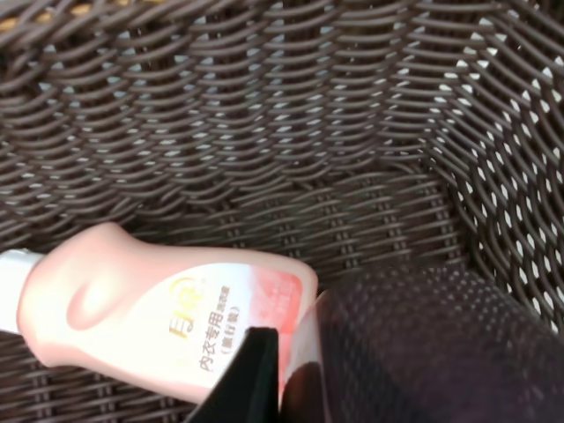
Q: How far from the camera would you say the surface at (258, 391) is? Report lengths in millimetres.
A: Around 91 mm.
Q: How far from the camera would you say the surface at (262, 331) is? Report lengths in millimetres.
A: Around 117 mm.
Q: How far from the camera would you say the surface at (225, 398) is? Report lengths in millimetres.
A: Around 89 mm.
